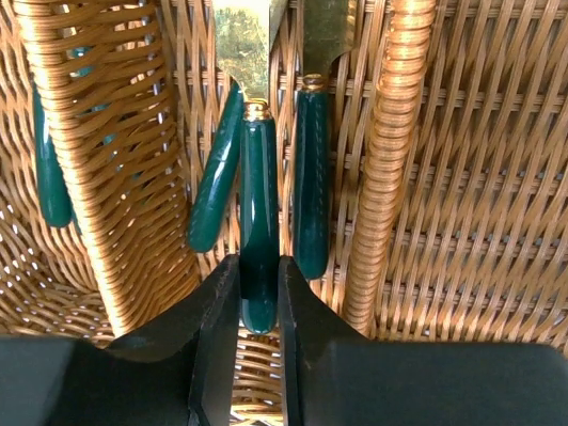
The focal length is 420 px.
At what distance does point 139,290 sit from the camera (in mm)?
164

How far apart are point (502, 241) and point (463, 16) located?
0.274 feet

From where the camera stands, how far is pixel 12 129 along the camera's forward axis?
18.0 cm

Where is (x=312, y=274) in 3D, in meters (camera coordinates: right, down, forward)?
(0.011, 0.025, 0.167)

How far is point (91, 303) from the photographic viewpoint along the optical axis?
227 mm

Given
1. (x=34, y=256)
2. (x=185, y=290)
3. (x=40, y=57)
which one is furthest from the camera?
(x=34, y=256)

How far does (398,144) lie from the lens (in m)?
0.093

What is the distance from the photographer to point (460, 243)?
16.4 centimetres

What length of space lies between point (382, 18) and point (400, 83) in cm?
5.1

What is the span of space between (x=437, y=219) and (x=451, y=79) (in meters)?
0.053

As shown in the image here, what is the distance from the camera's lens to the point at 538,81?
0.126 metres

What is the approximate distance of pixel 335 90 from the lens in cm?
14.1

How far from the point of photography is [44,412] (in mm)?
34

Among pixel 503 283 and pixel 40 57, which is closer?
pixel 40 57

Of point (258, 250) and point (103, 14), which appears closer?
point (103, 14)

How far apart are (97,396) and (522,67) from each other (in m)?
0.138

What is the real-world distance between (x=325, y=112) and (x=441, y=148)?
43 mm

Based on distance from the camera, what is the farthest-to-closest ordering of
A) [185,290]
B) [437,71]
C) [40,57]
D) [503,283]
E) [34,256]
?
[34,256] > [185,290] > [503,283] > [437,71] > [40,57]

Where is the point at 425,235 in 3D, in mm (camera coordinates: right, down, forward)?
(56, 9, 167)

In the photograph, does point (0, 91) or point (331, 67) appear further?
point (0, 91)

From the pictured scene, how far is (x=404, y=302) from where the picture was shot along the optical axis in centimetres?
18.7

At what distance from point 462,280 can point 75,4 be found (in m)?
0.165

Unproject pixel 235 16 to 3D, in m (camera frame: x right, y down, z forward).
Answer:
(-0.013, -0.053, 0.113)
